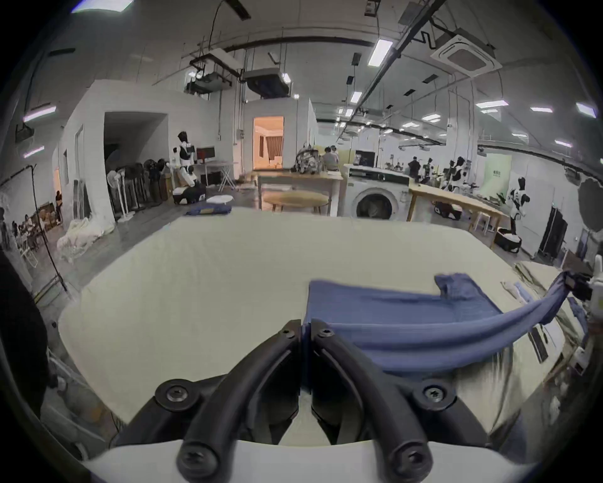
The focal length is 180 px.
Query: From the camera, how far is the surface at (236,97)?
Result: 4.48 m.
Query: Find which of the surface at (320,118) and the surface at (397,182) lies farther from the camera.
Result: The surface at (320,118).
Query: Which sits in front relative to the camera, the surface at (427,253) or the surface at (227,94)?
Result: The surface at (427,253).
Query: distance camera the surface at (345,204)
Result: 1.58 m.
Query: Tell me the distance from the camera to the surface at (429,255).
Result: 0.68 m.
